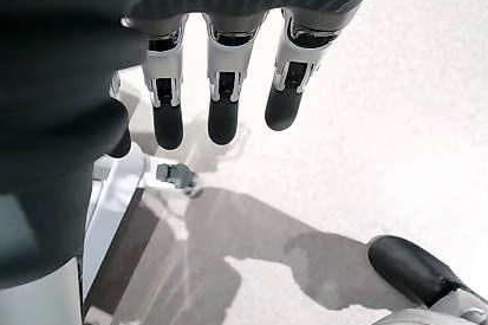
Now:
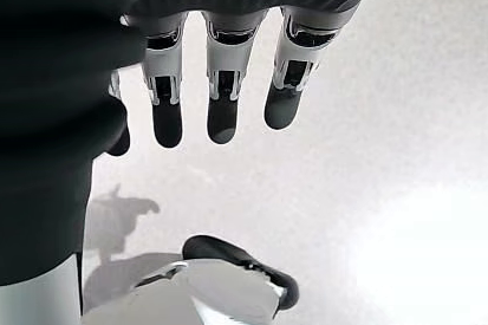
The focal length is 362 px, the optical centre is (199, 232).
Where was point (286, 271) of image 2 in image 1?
[487, 298]
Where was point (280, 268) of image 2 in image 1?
[480, 293]
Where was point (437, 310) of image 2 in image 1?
out of view
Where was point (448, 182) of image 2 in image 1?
out of view
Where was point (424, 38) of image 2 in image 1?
out of view
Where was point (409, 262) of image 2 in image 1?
out of view
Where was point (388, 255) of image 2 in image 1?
out of view
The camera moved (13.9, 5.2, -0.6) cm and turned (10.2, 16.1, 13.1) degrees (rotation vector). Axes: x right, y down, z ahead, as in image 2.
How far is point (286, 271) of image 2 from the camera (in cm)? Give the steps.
Match in image 1: (487, 298)
Lens distortion: small
With the camera's turn undone = (487, 298) rotated by (-10.2, -16.1, -13.1) degrees = (367, 302)
Parallax in x = 367 - 286 = 81 px
Pixels from centre = 367 - 199 = 168 px
Depth = (focal length * move right - pixels from centre * move ahead) / parallax = (362 * 13.9 - 168 * (-0.6)) / 81 = (5031.8 - (-100.8)) / 81 = 5132.6 / 81 = 63.4 cm
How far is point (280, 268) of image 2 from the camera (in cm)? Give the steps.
Match in image 1: (480, 293)
Lens distortion: small
With the camera's turn undone = (480, 293) rotated by (-10.2, -16.1, -13.1) degrees = (361, 299)
Parallax in x = 361 - 280 = 81 px
Pixels from centre = 361 - 199 = 162 px
Depth = (focal length * move right - pixels from centre * move ahead) / parallax = (362 * 13.9 - 162 * (-0.6)) / 81 = (5031.8 - (-97.2)) / 81 = 5129 / 81 = 63.3 cm
